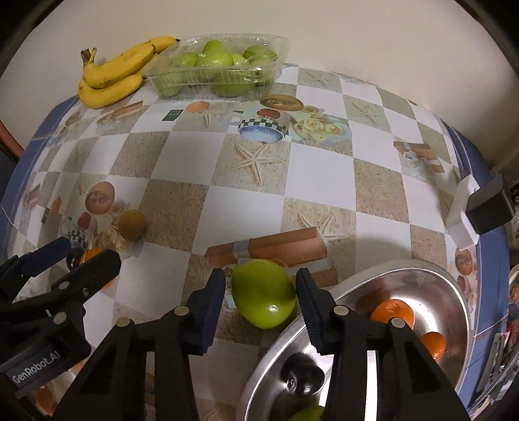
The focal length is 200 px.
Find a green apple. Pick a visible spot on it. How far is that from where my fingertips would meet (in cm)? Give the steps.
Where the fingertips would meet: at (260, 277), depth: about 12.9 cm
Green apple: at (263, 291), depth: about 11.2 cm
Ahead = object depth - fingertip depth = 11.2 - 12.9 = -1.7 cm
Right of the fingertips: about 0.2 cm
Down from the fingertips: about 0.4 cm
Straight-line distance = sqrt(ahead^2 + right^2 + down^2) = sqrt((-1.7)^2 + 0.2^2 + 0.4^2) = 1.8 cm
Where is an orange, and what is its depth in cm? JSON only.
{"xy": [390, 309], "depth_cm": 11.2}
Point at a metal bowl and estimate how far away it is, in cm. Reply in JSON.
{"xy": [267, 389], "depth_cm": 10.5}
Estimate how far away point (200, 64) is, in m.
0.182
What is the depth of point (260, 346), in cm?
12.9
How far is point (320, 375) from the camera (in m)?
0.105
